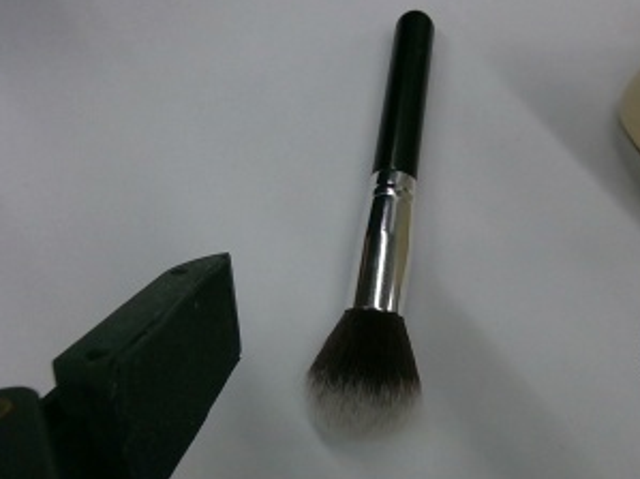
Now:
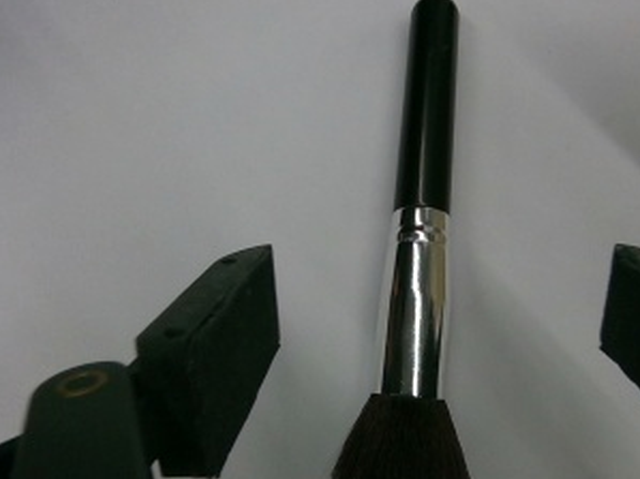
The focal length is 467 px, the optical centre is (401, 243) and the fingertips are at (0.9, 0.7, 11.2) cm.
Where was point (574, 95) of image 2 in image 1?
[526, 100]
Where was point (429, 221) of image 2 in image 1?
[399, 182]
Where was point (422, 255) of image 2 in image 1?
[391, 206]
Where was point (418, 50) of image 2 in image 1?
[399, 54]
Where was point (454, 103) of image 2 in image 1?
[426, 96]
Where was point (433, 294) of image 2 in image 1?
[397, 235]
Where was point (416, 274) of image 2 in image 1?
[385, 220]
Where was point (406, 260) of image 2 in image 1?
[378, 209]
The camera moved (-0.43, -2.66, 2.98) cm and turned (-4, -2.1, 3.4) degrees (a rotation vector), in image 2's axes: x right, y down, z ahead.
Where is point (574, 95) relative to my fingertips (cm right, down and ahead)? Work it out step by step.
In image 1: (526, 100)
Lens distortion: small
Without the rotation = (526, 100) rotated by (4, 2.1, -3.4) degrees = (538, 54)
Disparity in y = 54 - 95 = -41 px
Pixels from centre = 54 - 243 = -189 px
Depth = (focal length * move down - pixels from centre * move ahead) / disparity = (467 * (-2.66) - (-189) * 2.98) / (-41) = (-1242.22 - (-563.22)) / (-41) = -679 / (-41) = 16.6 cm
Right of the camera = (x - centre x) * depth / focal length = (574 - 401) * 16.6 / 467 = 6.1 cm
Down from the camera = (y - centre y) * depth / focal length = (95 - 243) * 16.6 / 467 = -5.3 cm
From the fingertips = (right, down, depth) - fingertips = (6.1, -5.3, 16.6) - (0.9, 0.7, 11.2) = (5.2, -6.0, 5.4) cm
Is that point where the fingertips would close? no
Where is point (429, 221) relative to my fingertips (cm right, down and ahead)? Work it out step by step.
In image 1: (399, 182)
Lens distortion: small
Without the rotation = (399, 182) rotated by (4, 2.1, -3.4) degrees = (412, 148)
Disparity in y = 148 - 221 = -73 px
Pixels from centre = 148 - 243 = -95 px
Depth = (focal length * move down - pixels from centre * move ahead) / disparity = (467 * (-2.66) - (-95) * 2.98) / (-73) = (-1242.22 - (-283.1)) / (-73) = -959.12 / (-73) = 13.1 cm
Right of the camera = (x - centre x) * depth / focal length = (429 - 401) * 13.1 / 467 = 0.8 cm
Down from the camera = (y - centre y) * depth / focal length = (221 - 243) * 13.1 / 467 = -0.6 cm
From the fingertips = (right, down, depth) - fingertips = (0.8, -0.6, 13.1) - (0.9, 0.7, 11.2) = (-0.1, -1.3, 1.9) cm
Is that point where the fingertips would close? no
